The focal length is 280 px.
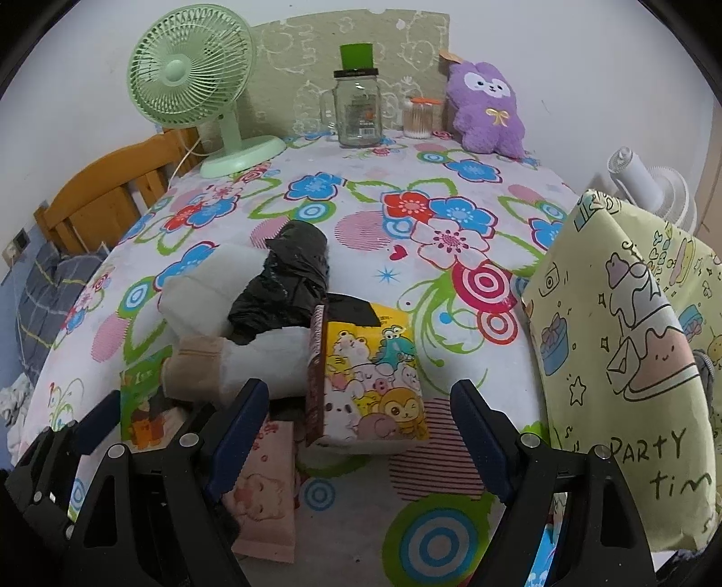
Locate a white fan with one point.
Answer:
[650,190]

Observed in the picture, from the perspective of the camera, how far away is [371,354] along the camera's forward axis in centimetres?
12.4

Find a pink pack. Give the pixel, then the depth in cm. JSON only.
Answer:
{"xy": [266, 488], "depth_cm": 10.5}

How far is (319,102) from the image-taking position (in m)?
0.45

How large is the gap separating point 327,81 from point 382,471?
0.61 m

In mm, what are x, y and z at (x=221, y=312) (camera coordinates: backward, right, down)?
(-161, -87, 2)

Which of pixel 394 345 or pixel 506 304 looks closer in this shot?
pixel 394 345

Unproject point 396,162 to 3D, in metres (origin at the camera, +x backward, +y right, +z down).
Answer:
(-0.350, 0.053, -0.207)

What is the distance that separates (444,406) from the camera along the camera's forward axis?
0.14m

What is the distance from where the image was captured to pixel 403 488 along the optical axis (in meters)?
0.11

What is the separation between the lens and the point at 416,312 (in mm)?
178

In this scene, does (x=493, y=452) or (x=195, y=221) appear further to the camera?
(x=195, y=221)

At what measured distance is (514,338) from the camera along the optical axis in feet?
0.52

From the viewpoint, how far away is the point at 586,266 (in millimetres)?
91

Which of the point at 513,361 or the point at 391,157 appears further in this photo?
the point at 391,157

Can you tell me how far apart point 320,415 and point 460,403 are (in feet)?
0.18

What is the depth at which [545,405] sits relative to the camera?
12.8 centimetres

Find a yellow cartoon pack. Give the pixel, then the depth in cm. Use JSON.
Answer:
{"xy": [374, 383], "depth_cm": 11.4}

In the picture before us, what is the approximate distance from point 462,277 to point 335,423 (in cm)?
14.7
